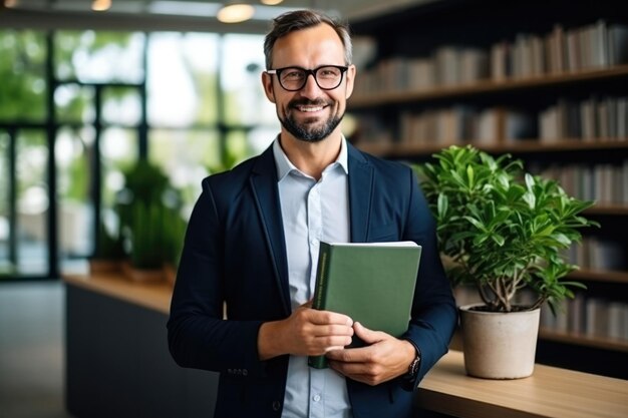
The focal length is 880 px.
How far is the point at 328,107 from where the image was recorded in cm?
199

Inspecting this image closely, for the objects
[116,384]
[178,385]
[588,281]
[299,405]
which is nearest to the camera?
[299,405]

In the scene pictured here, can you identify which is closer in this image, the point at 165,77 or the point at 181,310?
the point at 181,310

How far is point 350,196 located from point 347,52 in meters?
0.34

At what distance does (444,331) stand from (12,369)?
599 cm

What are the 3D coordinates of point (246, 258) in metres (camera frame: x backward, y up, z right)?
(-2.05, -0.11, -0.16)

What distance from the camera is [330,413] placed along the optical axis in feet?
6.59

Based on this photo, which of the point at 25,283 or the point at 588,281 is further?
the point at 25,283

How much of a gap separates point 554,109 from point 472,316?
4448 millimetres

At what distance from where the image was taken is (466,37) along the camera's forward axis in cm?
756

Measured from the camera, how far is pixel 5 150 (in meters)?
13.4

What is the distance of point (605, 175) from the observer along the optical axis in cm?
597

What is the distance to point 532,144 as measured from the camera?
6.49m

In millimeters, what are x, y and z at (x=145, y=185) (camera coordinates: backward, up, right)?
(-5629, 147, -1074)

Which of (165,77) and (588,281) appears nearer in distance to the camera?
(588,281)

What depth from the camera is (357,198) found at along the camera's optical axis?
82.0 inches

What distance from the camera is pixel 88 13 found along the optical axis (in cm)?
1053

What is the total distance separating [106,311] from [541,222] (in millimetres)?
3361

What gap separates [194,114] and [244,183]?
11.9 m

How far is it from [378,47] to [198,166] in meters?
5.92

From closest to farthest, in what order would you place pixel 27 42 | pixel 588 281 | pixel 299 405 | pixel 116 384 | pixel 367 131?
1. pixel 299 405
2. pixel 116 384
3. pixel 588 281
4. pixel 367 131
5. pixel 27 42

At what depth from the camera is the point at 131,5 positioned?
1012 centimetres

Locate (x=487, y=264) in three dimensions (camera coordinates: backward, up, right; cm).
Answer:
(-225, -14, 44)
